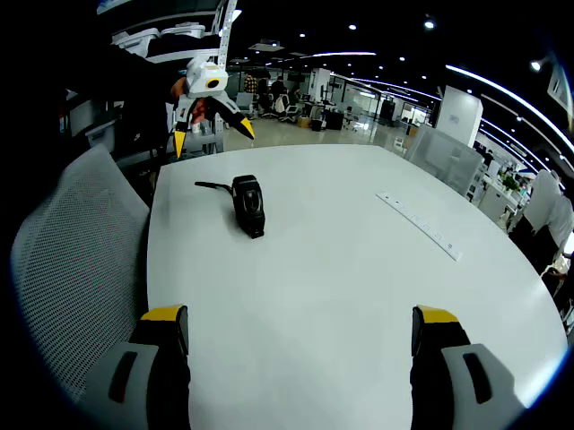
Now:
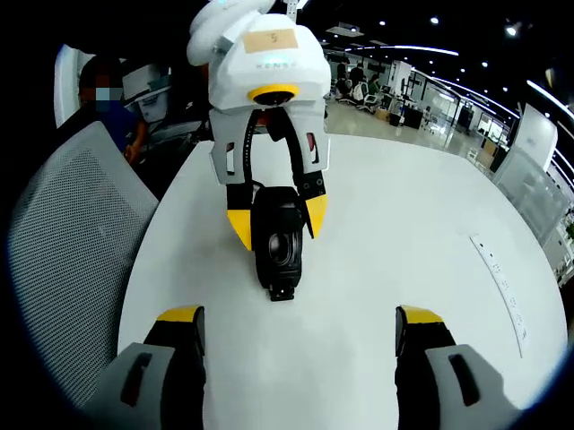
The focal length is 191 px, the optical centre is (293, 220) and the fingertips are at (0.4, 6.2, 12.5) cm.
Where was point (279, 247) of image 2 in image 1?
[253, 197]
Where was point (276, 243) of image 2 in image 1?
[251, 194]
